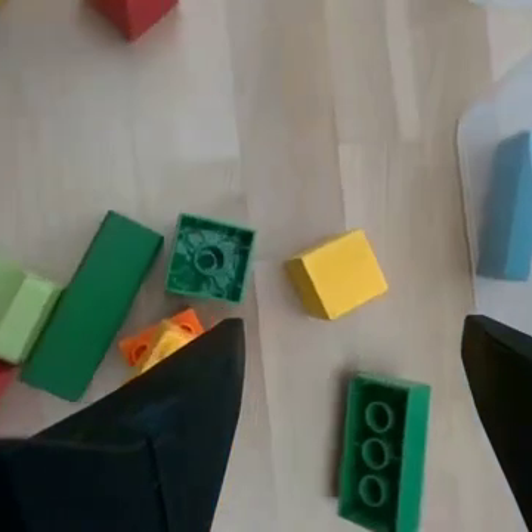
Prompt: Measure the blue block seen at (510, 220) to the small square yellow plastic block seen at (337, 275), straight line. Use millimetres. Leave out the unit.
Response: 93

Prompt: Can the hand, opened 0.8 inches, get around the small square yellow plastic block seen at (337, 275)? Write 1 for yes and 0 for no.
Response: 0

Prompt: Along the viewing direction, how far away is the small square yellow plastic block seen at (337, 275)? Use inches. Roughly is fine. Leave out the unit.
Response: 8

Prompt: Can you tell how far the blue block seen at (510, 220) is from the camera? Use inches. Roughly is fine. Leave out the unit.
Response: 9

